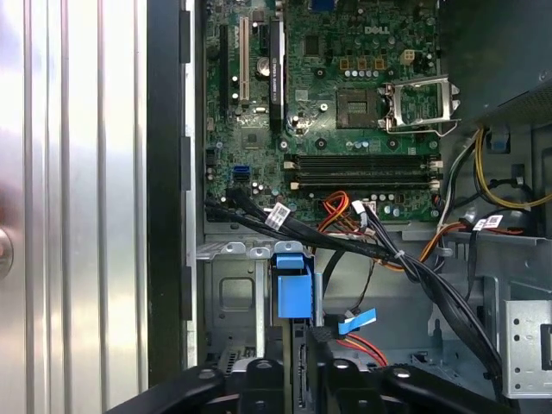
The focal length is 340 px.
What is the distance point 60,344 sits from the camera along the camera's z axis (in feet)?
1.200

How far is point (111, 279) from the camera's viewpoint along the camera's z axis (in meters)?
0.369

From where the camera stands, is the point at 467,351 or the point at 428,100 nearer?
the point at 467,351

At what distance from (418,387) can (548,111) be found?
1.005 feet

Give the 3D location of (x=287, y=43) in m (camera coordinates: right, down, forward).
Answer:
(0.014, -0.176, 0.359)

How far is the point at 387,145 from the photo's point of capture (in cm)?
35.7

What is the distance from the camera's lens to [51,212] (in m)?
0.368

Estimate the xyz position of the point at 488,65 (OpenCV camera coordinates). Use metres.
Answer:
(0.183, -0.124, 0.288)

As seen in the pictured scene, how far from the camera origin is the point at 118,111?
0.371 meters

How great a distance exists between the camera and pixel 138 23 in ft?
1.228

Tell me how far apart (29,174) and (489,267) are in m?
0.459

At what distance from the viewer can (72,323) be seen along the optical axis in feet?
1.204

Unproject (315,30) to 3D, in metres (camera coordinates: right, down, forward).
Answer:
(0.044, -0.190, 0.360)

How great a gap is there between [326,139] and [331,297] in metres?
0.169

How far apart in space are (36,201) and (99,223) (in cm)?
7.3

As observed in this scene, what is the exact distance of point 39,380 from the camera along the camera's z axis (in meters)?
0.365

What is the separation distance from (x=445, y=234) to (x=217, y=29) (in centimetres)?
31.2

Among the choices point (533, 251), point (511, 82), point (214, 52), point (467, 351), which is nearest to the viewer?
point (533, 251)

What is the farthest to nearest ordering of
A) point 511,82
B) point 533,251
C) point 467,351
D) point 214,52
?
1. point 214,52
2. point 467,351
3. point 511,82
4. point 533,251

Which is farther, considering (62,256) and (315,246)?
(62,256)

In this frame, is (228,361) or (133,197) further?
(133,197)

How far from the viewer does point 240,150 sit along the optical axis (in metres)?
0.354

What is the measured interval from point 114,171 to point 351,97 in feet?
0.872
